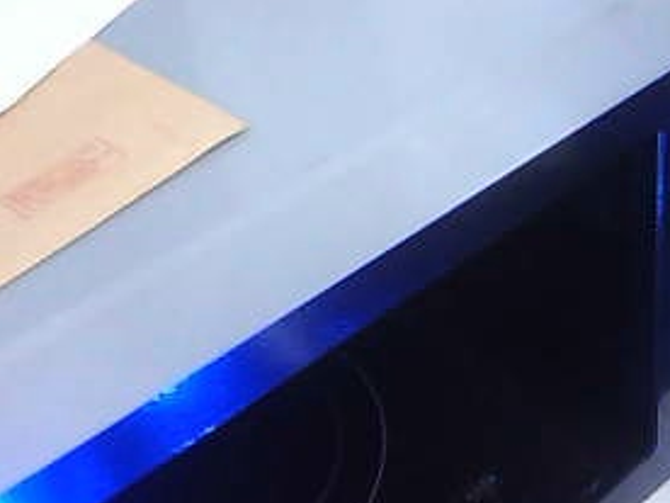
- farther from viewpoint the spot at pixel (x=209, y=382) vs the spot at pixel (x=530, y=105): The spot at pixel (x=530, y=105)
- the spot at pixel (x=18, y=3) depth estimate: 43cm
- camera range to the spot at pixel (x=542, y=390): 49cm
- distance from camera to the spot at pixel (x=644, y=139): 36cm
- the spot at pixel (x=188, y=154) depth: 34cm
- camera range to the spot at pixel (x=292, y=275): 30cm
